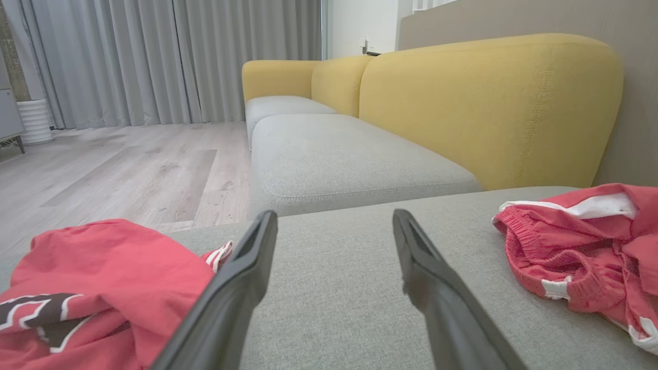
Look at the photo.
How much further from the camera does pixel (295, 82) appear to be than pixel (328, 123)? Answer in a sentence.
Answer:
Pixel (295, 82) is more remote from the camera than pixel (328, 123) by 1.46 m.
Does pixel (505, 215) appear deeper in the image than pixel (320, 197)? (Y/N)
Answer:
N
If I'm looking through this camera, how far away is pixel (46, 184)? Answer in a sentence.
Answer:
The distance between the lens and pixel (46, 184) is 1.55 m.
Tell me the distance from the viewpoint to pixel (224, 82). Answer in a sentence.
Answer:
Along the camera's viewing axis, pixel (224, 82) is 3.37 m out.
